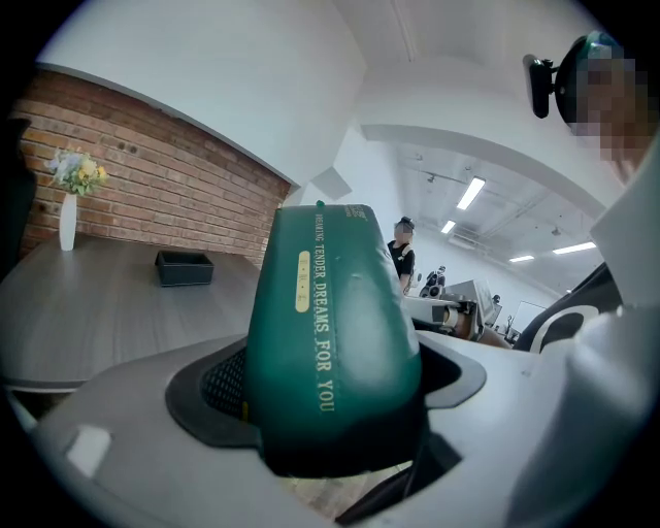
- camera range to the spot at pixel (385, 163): 2144 mm
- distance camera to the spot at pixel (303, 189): 1118 mm
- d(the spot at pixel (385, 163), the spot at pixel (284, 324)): 2754 mm
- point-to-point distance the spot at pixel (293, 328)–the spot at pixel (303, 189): 1221 mm
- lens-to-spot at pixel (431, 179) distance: 2390 mm
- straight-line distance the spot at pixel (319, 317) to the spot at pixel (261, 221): 1219 mm
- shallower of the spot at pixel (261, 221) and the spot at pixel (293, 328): the spot at pixel (293, 328)
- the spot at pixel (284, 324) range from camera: 71 mm
